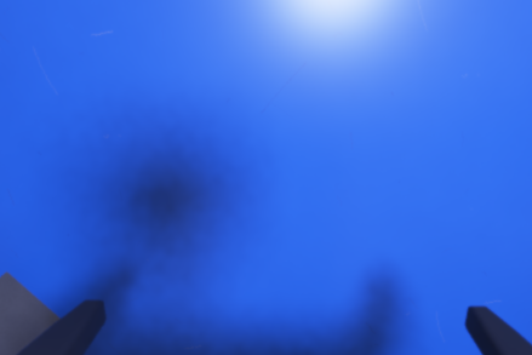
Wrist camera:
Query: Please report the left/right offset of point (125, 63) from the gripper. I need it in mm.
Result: left 72 mm
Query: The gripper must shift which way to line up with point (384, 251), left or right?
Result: right
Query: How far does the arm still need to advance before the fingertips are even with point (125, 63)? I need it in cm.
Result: 8.9 cm
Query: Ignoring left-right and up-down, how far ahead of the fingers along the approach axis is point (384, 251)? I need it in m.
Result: 0.089 m
